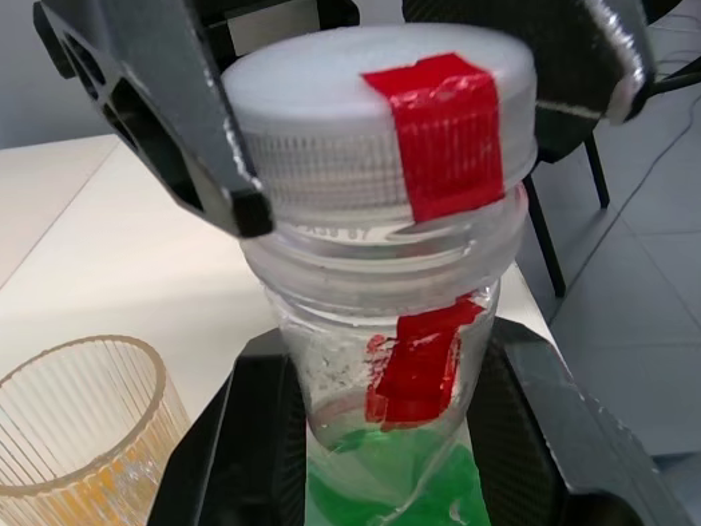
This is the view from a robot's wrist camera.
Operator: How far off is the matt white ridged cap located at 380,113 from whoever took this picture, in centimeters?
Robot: The camera sees the matt white ridged cap located at 380,113 at a depth of 5.3 centimeters.
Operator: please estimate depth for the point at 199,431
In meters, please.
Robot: Along the camera's viewing axis, the point at 199,431 is 0.063 meters out.
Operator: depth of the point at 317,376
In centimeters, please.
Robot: The range from the camera to the point at 317,376 is 6.9 centimeters.
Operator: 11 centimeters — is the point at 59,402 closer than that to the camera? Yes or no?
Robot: no
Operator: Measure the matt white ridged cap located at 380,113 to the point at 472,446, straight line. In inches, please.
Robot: Measured point to point, the matt white ridged cap located at 380,113 and the point at 472,446 are 2.1 inches apart.
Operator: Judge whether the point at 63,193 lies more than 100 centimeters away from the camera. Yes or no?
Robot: no
